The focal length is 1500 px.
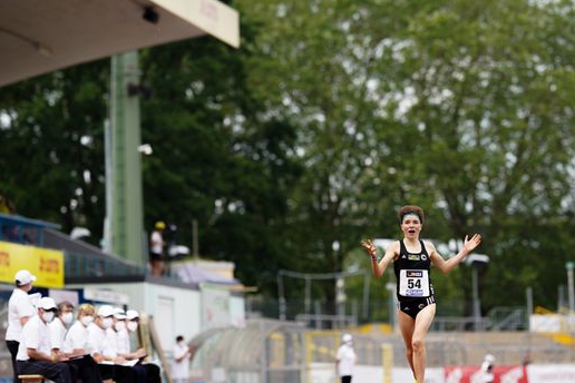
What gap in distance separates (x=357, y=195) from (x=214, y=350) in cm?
3229

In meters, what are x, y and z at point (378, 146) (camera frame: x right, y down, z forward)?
(4.11, -2.04, 67.92)

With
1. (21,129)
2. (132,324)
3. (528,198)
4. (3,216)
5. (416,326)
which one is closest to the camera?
(416,326)

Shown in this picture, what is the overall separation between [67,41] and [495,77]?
3089 cm

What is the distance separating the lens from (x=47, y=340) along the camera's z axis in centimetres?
1917

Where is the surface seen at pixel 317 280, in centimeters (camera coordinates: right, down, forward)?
(134, 402, 6806)

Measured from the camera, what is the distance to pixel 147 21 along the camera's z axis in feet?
127

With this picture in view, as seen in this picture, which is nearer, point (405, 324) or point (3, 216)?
point (405, 324)

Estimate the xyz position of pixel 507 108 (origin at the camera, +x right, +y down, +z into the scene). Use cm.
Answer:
(983, -371, 6717)

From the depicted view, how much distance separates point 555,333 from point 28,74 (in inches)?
986

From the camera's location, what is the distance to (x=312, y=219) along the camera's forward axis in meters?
69.3

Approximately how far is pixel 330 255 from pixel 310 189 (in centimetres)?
315

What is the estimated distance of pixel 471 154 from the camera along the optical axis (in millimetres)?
65643

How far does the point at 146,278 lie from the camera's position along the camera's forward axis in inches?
1354

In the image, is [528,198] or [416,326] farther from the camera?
[528,198]

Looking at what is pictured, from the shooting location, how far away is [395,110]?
67497 millimetres

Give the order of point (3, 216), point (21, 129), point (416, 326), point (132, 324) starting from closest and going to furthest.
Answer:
point (416, 326) → point (132, 324) → point (3, 216) → point (21, 129)

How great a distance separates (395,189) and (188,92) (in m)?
11.2

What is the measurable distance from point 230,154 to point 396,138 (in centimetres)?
881

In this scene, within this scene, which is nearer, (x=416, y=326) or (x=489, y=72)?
(x=416, y=326)

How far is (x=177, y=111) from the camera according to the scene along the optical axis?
59.4 metres

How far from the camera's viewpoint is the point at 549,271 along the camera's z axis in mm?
72039

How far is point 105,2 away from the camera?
37073 mm
